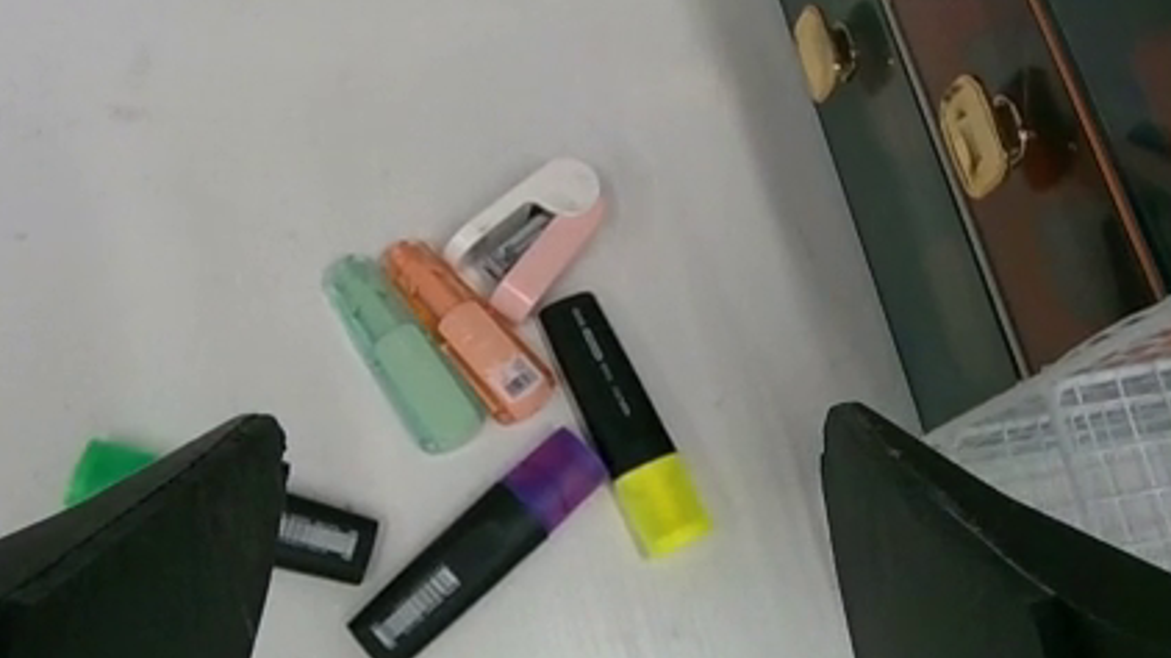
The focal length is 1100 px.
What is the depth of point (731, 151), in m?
0.48
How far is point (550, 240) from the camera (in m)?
0.42
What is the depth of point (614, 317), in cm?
43.9
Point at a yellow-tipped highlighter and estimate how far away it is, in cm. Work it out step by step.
Position in the image: (625, 426)
Edge pixels: (563, 297), (681, 549)
Size in pixels = sqrt((681 - 563)**2 + (549 - 297)**2) = 278 px
Real size ~ 10.5 cm
Depth = focal length * real size / size in pixels = 1100 * 10.5 / 278 = 41.5 cm
